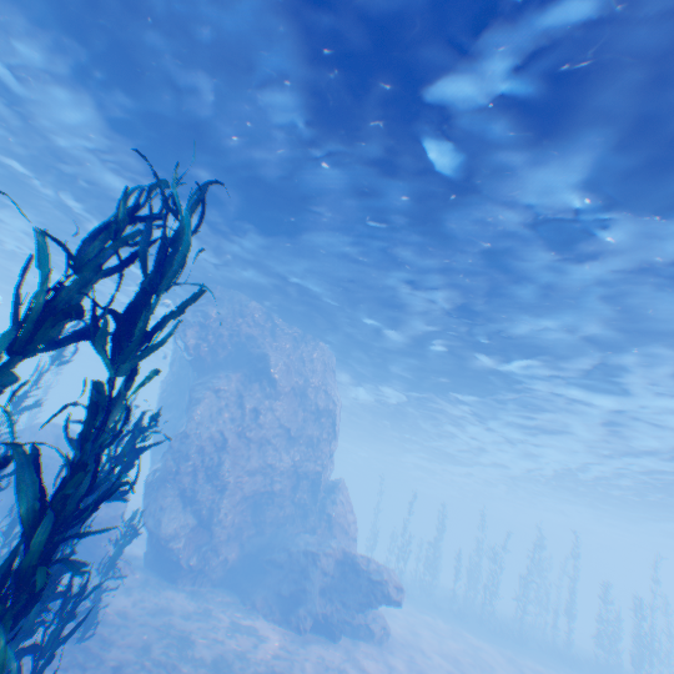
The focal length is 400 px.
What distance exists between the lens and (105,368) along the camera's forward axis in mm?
72870

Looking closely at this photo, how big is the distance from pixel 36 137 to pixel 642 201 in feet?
61.6

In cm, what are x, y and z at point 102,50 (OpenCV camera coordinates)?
(-582, -714, 982)

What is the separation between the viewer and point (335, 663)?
13.6 metres

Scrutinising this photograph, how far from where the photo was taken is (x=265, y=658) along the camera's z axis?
1219 cm

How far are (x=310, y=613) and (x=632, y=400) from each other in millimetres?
16305

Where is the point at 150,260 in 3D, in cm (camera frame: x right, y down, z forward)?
(-975, -404, 2087)

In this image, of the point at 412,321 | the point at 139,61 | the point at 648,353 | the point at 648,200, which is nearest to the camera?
the point at 648,200

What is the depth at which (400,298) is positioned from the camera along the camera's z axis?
637 inches

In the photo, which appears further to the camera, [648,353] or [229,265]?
[229,265]

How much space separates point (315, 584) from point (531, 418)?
51.1 feet

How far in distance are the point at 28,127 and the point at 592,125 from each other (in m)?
17.1

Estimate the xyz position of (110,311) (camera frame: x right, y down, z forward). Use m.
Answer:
(-2.40, -0.28, 4.24)

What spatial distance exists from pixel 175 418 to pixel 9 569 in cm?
2086

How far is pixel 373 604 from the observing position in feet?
53.0

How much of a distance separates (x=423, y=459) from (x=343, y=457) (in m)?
30.8

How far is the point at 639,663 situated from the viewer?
24699 mm

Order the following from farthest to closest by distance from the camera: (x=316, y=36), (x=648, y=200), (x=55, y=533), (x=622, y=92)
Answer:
(x=648, y=200) > (x=316, y=36) > (x=622, y=92) > (x=55, y=533)

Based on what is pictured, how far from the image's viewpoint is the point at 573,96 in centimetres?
735

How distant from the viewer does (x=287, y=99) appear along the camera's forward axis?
9.38 metres

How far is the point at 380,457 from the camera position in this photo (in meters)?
61.7

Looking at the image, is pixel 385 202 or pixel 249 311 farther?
pixel 249 311

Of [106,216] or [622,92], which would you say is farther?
[106,216]
